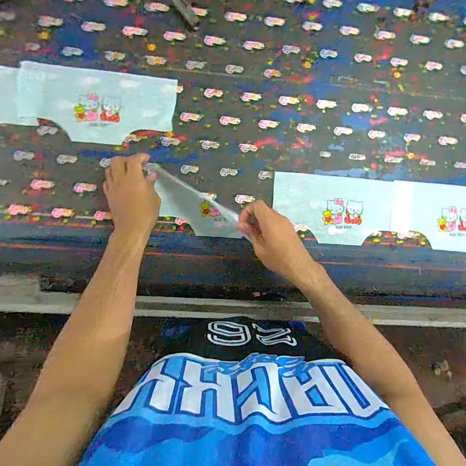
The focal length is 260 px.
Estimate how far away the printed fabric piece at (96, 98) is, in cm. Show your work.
Endpoints: (17, 96), (173, 116)
Actual span ≈ 29.7 cm
Span in pixels = sqrt((173 - 17)^2 + (116 - 96)^2) = 157 px
Distance from the camera = focal length * actual span / span in pixels = 260 * 29.7 / 157 = 49.2 cm
